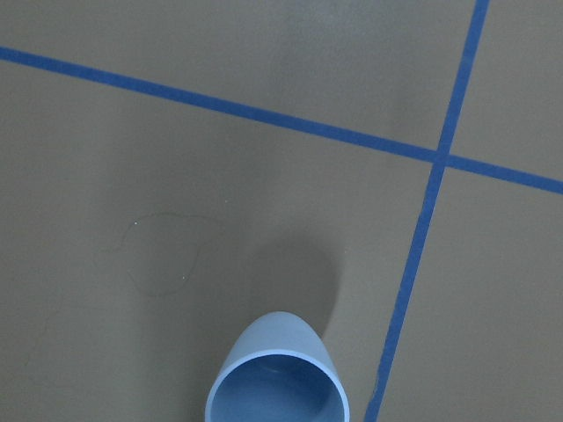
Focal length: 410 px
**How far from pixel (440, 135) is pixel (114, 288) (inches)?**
approx. 11.4 inches

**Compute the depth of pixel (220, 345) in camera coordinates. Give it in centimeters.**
approx. 33.3 centimeters

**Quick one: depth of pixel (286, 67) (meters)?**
approx. 0.318 meters

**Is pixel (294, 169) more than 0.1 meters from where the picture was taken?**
yes

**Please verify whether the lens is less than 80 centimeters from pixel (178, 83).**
yes

